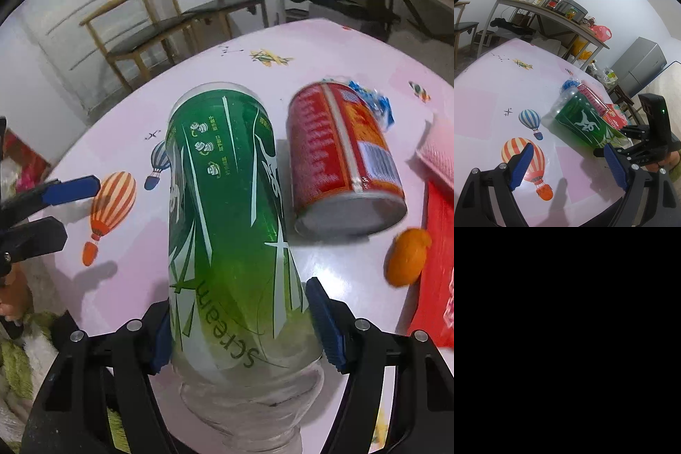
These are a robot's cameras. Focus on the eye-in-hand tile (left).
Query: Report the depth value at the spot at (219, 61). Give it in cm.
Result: About 22.9 centimetres from the camera.
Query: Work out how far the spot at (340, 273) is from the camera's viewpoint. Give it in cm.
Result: 13.6 centimetres or so.
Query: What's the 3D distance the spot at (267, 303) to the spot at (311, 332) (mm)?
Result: 24 millimetres or so.
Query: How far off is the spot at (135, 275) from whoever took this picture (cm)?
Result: Depth: 16.2 centimetres.
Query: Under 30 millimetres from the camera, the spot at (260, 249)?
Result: no
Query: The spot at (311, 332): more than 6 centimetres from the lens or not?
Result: yes
